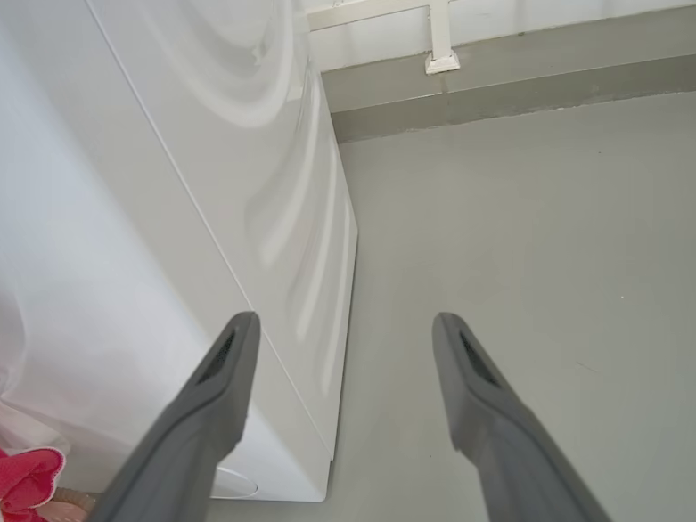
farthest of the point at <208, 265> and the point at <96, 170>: the point at <208, 265>
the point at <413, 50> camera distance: 98 centimetres
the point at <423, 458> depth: 46 centimetres
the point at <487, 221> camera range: 71 centimetres
